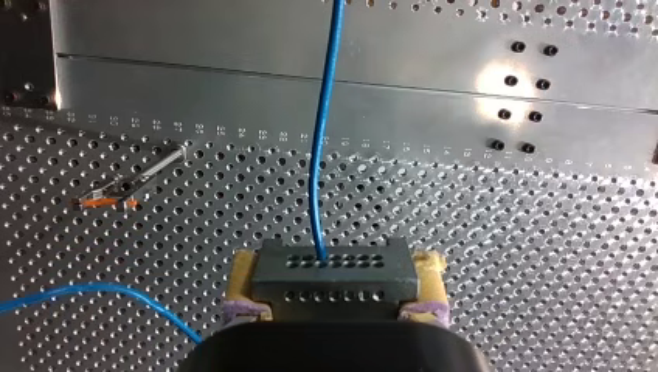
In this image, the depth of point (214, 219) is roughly forty-seven centimetres.
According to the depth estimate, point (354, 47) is forty-three centimetres from the camera.
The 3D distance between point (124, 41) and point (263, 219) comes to twenty-one centimetres.
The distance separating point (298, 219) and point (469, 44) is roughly twenty-three centimetres.
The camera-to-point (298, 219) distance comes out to forty-eight centimetres.
